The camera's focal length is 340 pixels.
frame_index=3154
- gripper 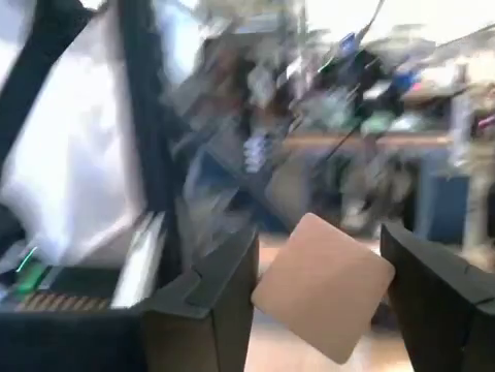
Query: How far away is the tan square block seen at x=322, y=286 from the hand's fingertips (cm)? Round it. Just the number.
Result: 2
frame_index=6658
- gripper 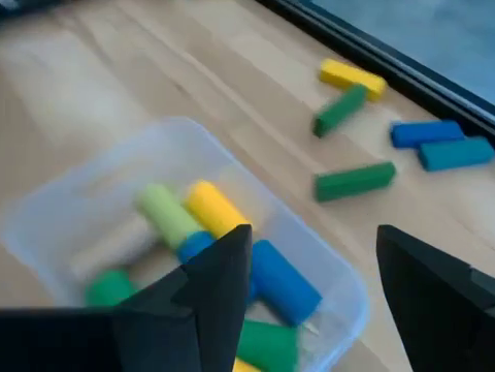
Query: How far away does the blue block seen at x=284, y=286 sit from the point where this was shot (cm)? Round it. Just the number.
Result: 23
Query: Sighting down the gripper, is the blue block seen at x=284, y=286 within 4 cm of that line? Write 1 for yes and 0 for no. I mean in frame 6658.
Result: 0
